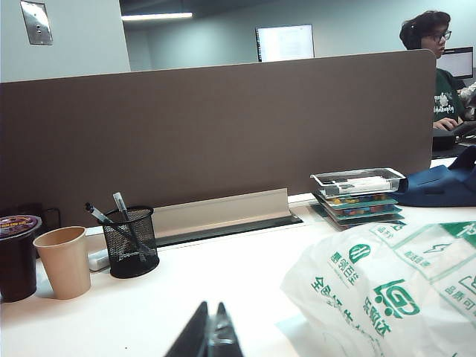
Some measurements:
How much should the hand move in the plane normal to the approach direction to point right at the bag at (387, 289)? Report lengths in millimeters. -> Shift 116 mm right and 117 mm down.
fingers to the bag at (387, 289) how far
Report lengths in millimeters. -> Looks like 203 mm.
